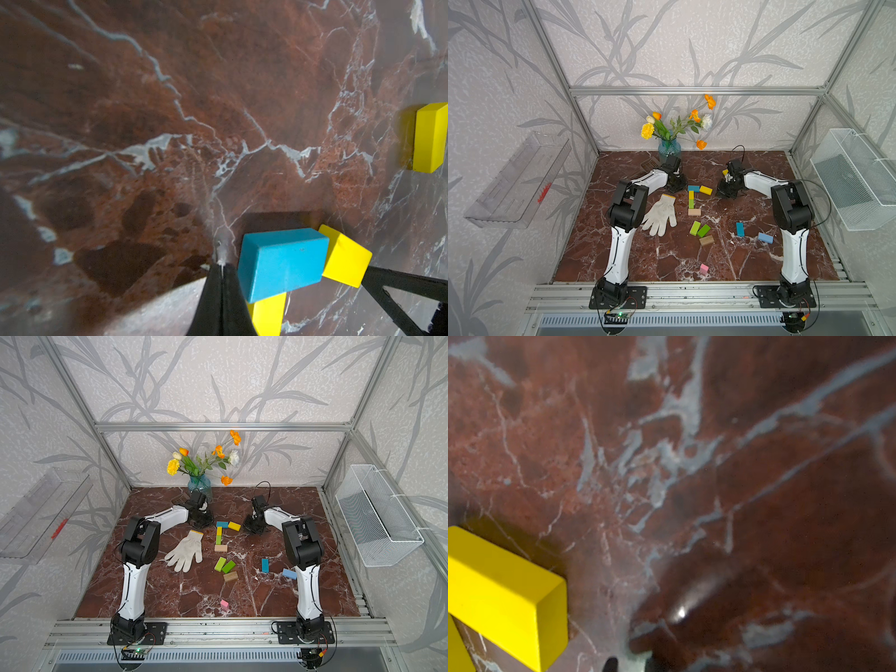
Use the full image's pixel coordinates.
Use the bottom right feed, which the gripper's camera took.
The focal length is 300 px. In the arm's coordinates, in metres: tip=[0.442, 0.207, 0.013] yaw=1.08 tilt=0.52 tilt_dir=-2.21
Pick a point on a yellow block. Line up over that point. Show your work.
Yellow block: pixel (491, 595)
Where the gripper would land: (638, 660)
Gap right in the picture ≈ -0.047 m
Gap up in the picture ≈ 0.017 m
Picture right, in the arm's axes = (cos(yaw), sin(yaw)) = (cos(1.08), sin(1.08)) = (0.471, 0.882)
Picture up, in the arm's axes = (-sin(yaw), cos(yaw)) = (-0.882, 0.471)
Move = gap right * picture right + gap up * picture up = -0.047 * (0.471, 0.882) + 0.017 * (-0.882, 0.471) = (-0.037, -0.033) m
Target = tip + move = (0.442, 0.207) + (-0.037, -0.033) = (0.405, 0.174) m
Distance to move = sqrt((-0.037)^2 + (-0.033)^2) = 0.050 m
Lined up before the move (within 0.02 m)? 0.050 >= 0.02, so no
